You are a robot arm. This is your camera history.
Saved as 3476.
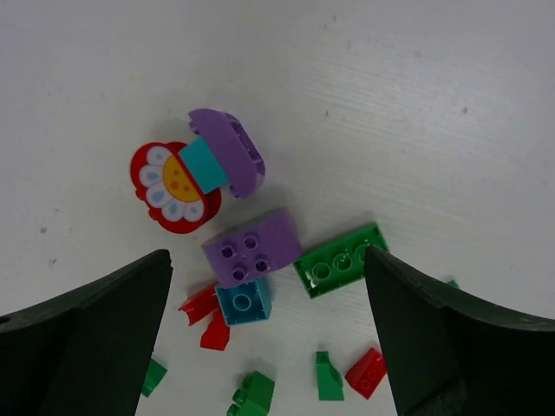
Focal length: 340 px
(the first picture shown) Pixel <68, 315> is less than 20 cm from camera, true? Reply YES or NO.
YES

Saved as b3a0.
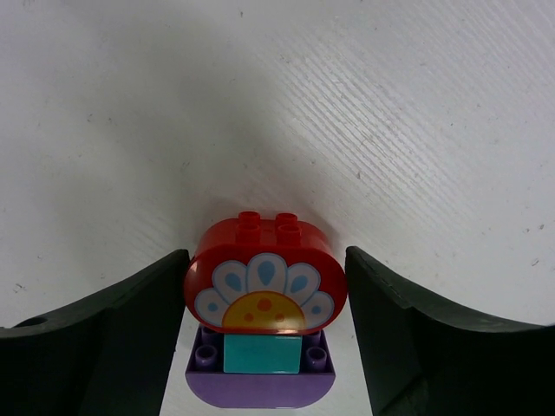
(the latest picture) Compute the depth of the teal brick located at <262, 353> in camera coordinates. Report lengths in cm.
13.9

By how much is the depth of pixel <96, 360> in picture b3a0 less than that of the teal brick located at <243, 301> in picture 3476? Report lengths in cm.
17.0

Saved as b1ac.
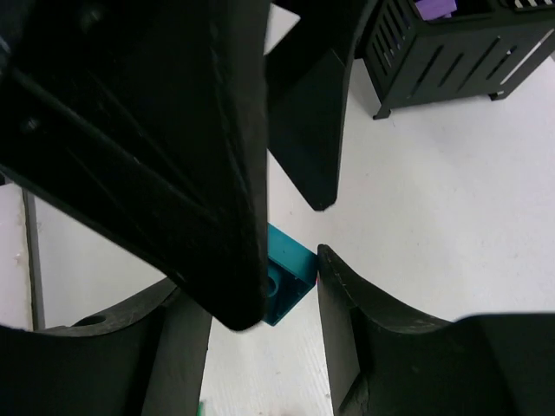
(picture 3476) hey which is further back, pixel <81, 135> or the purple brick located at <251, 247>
pixel <81, 135>

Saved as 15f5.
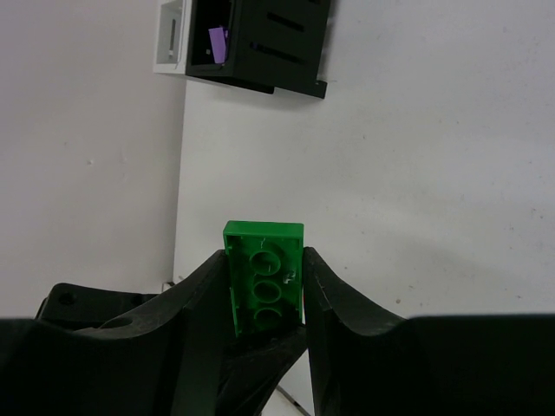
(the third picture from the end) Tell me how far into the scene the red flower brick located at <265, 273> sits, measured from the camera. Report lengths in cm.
12.7

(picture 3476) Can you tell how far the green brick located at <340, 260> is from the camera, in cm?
23.9

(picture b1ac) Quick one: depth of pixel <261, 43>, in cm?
6.4

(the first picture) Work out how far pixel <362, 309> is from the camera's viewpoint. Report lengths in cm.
25.4

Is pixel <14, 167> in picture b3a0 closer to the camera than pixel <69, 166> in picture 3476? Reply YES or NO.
YES

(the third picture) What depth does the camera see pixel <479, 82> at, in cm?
40.0

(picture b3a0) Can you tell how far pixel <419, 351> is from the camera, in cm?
7.2

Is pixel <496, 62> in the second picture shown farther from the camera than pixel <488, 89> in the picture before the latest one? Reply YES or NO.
NO

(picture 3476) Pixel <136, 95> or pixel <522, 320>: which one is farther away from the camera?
pixel <136, 95>

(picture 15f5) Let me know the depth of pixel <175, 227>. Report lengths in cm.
78.4

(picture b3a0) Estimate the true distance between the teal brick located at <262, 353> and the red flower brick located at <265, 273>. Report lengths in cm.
3.7

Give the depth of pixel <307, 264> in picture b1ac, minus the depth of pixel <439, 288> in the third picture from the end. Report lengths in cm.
-3.5

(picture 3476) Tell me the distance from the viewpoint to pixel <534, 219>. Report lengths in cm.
22.5

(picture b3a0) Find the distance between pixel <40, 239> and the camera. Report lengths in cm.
15.6

